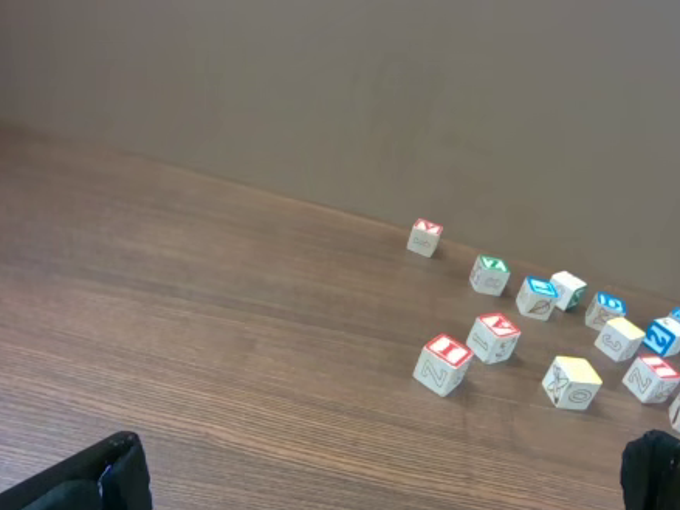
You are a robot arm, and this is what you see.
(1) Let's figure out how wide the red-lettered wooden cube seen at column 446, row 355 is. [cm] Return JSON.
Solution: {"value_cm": 4}
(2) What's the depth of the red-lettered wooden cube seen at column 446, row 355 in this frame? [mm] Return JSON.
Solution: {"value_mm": 373}
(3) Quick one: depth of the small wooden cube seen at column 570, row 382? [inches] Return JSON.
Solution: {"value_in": 15}
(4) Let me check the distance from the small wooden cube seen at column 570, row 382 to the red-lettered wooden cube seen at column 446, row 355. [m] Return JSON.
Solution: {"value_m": 0.10}
